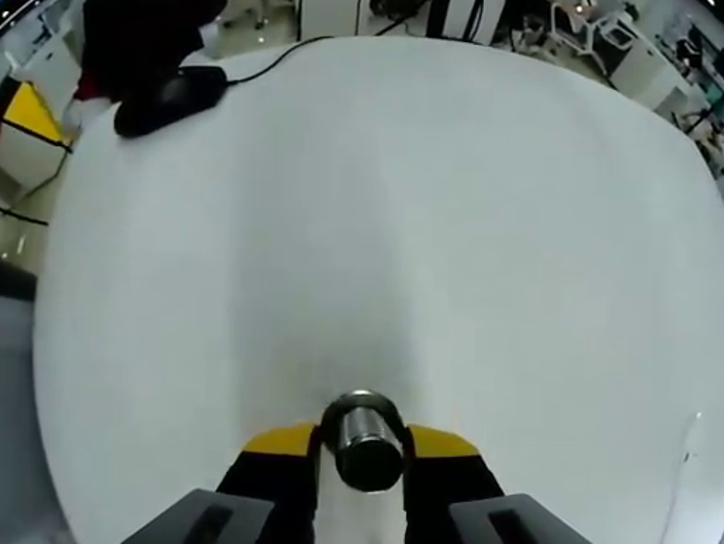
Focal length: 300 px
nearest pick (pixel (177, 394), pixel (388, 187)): pixel (177, 394)
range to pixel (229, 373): 13 cm
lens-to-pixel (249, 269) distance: 15 cm
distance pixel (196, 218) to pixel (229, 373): 9 cm
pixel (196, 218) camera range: 16 cm
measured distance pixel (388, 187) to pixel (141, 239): 16 cm
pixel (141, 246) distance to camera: 15 cm
